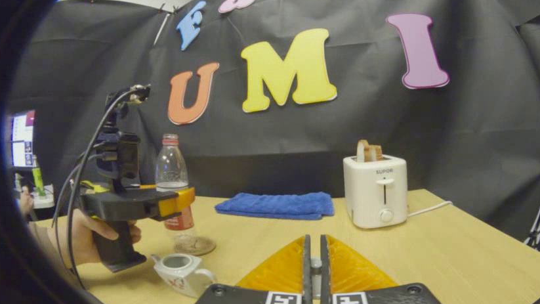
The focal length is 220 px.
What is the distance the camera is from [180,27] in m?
1.057

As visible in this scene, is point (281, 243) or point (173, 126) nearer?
point (281, 243)

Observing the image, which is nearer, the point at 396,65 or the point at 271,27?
the point at 396,65

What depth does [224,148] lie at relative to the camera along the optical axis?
81.8 cm

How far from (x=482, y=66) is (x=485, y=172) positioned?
0.391m

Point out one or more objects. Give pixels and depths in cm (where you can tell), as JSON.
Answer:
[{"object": "teapot", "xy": [179, 272], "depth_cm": 19.9}, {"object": "water bottle", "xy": [171, 173]}, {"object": "coaster", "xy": [199, 245], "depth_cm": 38.7}]

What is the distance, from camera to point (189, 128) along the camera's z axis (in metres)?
0.915

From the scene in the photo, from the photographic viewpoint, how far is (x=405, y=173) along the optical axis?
1.174 feet

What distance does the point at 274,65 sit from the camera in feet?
2.360

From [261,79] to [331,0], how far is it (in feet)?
1.562

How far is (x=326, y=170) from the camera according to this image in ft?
2.141

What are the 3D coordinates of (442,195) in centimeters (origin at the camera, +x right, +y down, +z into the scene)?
(52.7, 17.0, 48.0)

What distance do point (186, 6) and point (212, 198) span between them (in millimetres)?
1424

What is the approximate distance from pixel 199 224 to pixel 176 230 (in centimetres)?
19.9

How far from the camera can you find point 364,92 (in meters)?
0.563

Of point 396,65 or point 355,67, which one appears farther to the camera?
point 355,67

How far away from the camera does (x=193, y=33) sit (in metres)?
0.980

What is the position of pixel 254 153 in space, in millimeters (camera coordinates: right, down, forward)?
(-55, 8, 755)
